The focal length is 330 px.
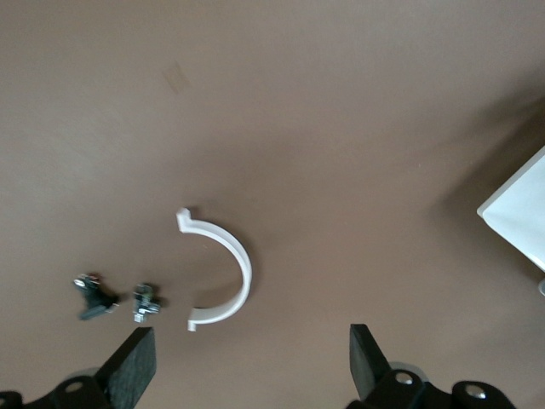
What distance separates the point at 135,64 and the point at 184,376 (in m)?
0.49

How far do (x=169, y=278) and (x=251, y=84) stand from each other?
301 mm

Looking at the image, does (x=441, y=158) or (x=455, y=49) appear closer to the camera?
(x=455, y=49)

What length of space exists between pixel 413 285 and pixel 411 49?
0.32 metres

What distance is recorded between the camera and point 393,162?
0.41m

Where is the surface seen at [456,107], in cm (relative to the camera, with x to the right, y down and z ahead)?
(21.3, -11.8, 38.4)

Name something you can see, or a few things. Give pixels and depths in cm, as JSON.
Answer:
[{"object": "white curved clip", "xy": [246, 271], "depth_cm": 46.5}]

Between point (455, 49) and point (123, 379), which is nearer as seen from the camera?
point (123, 379)

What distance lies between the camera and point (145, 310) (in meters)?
0.50

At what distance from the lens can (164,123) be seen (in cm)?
40.7

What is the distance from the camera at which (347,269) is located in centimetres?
47.4

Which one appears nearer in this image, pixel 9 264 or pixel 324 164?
pixel 324 164

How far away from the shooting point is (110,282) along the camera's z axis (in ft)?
1.65

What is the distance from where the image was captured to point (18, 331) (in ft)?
1.80

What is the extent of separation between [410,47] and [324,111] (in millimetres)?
115

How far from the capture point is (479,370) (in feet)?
1.75

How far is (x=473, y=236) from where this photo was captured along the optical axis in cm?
44.5

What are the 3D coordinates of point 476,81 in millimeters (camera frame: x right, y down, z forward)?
(229, -145, 373)
